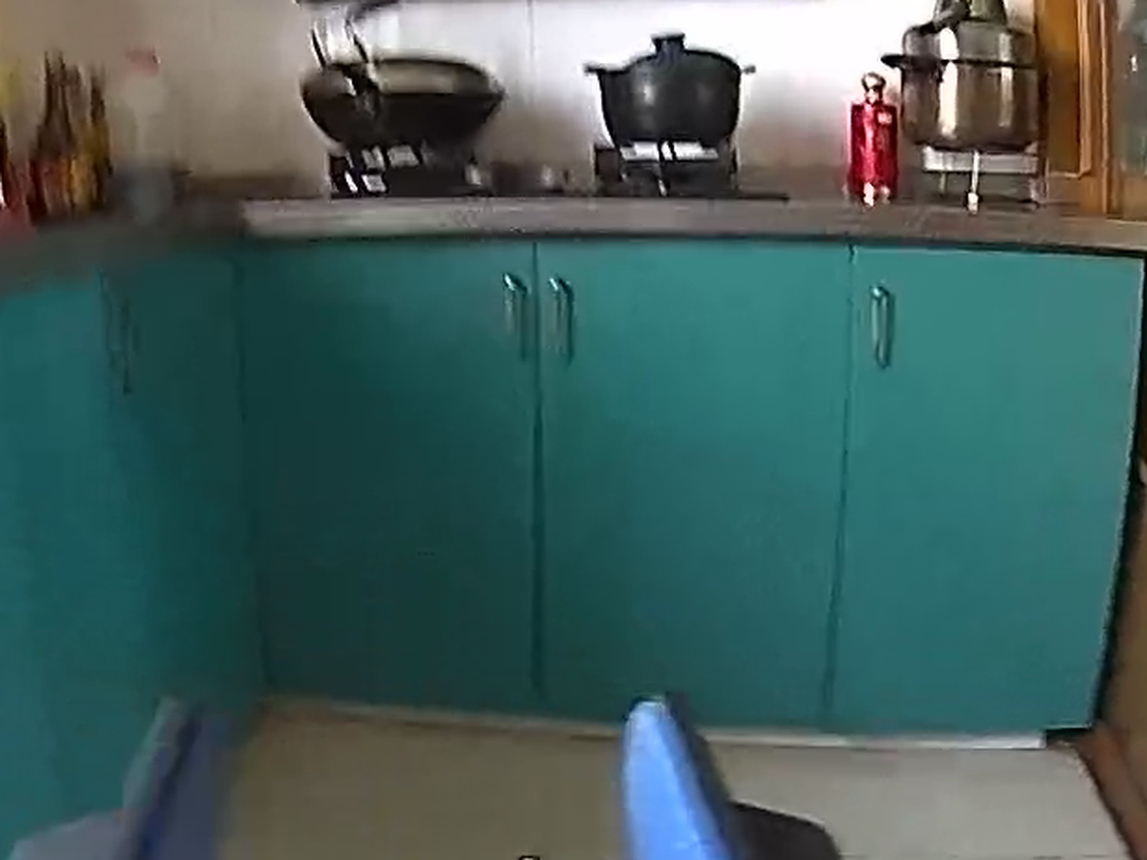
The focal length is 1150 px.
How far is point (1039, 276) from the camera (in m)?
1.398
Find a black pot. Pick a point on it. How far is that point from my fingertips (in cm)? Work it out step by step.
Where the fingertips would meet: at (442, 753), depth ≈ 12.9 cm
Black pot: at (673, 99), depth ≈ 166.6 cm
Forward = object depth - fingertip depth = 166.6 - 12.9 = 153.7 cm
Right of the fingertips ≈ 36.3 cm
Down from the fingertips ≈ -55.0 cm
Distance = √(forward² + right² + down²) = √(153.7² + 36.3² + (-55.0)²) = 167.2 cm
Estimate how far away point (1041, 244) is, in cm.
138.8
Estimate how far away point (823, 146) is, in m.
1.918
